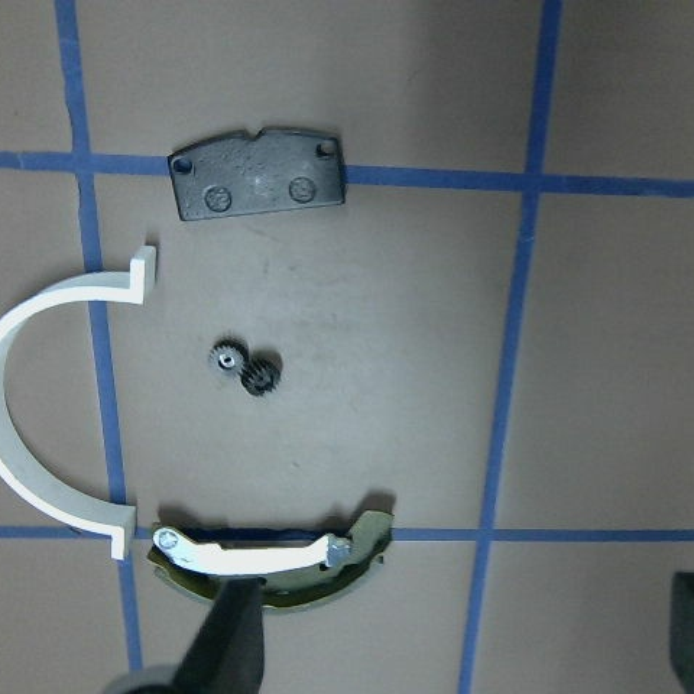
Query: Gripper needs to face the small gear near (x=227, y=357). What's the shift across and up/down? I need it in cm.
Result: 12.1 centimeters to the left, 2.7 centimeters up
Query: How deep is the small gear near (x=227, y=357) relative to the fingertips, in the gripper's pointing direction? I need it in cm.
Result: around 23.9 centimeters
